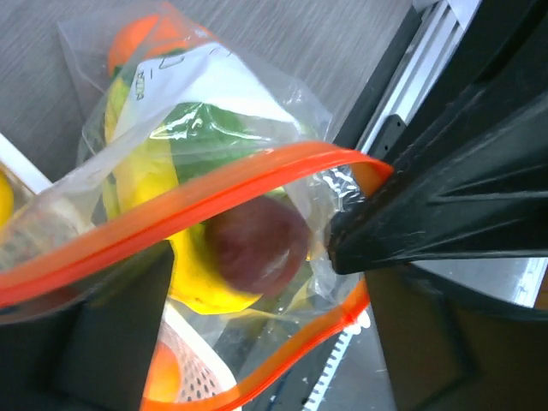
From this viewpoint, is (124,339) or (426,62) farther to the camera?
(426,62)

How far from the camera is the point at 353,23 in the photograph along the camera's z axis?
40.4cm

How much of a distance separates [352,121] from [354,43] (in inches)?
3.65

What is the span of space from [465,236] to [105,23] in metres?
0.298

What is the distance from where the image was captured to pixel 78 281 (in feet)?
0.309

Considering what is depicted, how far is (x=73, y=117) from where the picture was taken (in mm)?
259

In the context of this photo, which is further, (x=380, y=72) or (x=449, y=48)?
(x=449, y=48)

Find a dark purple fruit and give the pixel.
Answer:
[257, 244]

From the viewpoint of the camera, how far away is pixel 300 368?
1.263ft

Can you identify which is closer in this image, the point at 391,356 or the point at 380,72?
the point at 391,356

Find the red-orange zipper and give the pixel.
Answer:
(197, 199)

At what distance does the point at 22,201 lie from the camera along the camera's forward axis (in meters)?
0.208

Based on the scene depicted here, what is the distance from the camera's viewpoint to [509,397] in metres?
0.064

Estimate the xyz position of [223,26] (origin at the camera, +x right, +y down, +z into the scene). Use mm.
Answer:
(-49, -172, 318)

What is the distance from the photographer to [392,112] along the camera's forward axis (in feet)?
1.475

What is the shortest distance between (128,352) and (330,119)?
0.343m

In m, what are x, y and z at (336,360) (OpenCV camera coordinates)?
(0.077, 0.190, 0.417)

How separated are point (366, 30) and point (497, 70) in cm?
38.1

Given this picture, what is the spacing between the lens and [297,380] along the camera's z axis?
0.384 meters
